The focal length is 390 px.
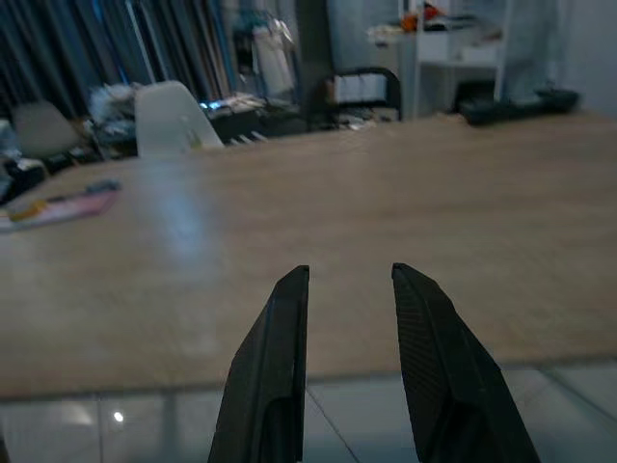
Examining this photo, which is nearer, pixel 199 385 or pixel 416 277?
pixel 416 277

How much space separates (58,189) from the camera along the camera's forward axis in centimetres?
75.4

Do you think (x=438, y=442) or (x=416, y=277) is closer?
(x=438, y=442)

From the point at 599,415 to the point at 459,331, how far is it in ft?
3.635

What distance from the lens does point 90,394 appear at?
0.931ft

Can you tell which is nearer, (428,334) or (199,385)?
(428,334)

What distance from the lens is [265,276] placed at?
1.255 feet

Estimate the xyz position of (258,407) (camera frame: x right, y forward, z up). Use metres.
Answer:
(-0.008, 0.064, -0.030)

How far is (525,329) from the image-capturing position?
0.893 feet

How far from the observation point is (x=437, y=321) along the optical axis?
80mm

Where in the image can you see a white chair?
[174,116]

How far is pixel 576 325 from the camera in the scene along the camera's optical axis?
0.269 m

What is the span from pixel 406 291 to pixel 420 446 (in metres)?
0.034

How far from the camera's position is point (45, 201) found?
27.22 inches

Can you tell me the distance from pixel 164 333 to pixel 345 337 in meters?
0.154

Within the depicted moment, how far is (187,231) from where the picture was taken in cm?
49.9

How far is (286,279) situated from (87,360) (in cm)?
29.4

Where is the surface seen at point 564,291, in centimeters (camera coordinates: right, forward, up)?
(19.8, 30.0, -5.2)
